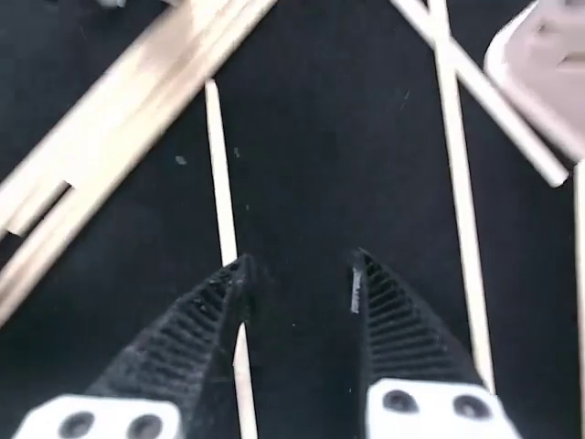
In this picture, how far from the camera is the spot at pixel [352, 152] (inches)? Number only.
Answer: 6.9
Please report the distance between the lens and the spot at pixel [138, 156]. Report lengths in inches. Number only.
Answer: 6.7
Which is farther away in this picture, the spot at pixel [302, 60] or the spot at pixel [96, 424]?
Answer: spot at pixel [302, 60]
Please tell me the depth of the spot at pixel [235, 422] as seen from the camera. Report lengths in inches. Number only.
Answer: 6.0
